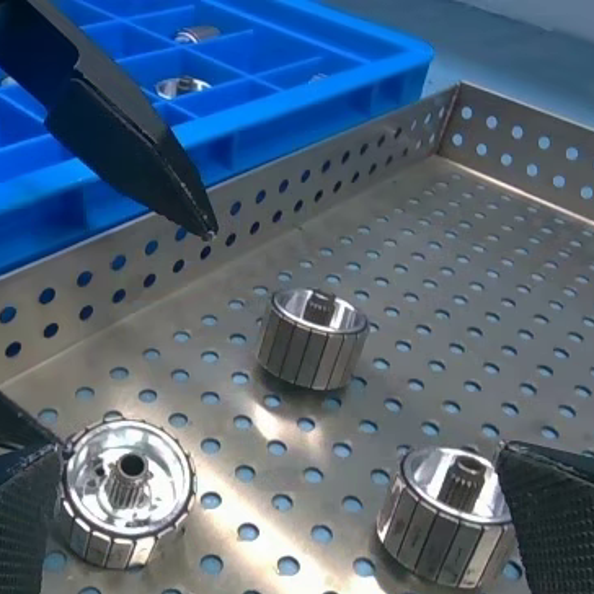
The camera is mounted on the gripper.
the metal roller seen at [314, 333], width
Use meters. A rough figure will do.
about 0.04 m
